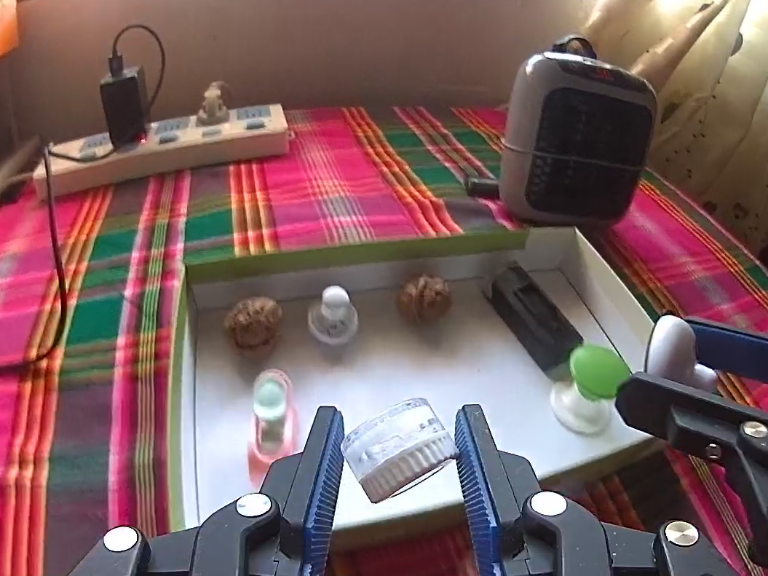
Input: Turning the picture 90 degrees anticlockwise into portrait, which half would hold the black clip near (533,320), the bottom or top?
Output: Top
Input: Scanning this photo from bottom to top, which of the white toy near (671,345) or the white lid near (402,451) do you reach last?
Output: The white toy
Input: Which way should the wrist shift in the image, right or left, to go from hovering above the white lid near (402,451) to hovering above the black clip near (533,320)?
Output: Right
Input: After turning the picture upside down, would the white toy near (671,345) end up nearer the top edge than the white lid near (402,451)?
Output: No
